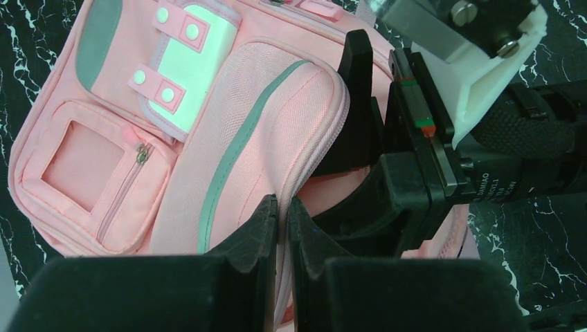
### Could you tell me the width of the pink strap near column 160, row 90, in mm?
~24 mm.

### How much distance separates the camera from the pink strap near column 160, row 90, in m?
~0.268 m.

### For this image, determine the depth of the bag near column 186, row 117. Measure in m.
~0.266 m.

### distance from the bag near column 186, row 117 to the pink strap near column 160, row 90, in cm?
~3.5 cm.

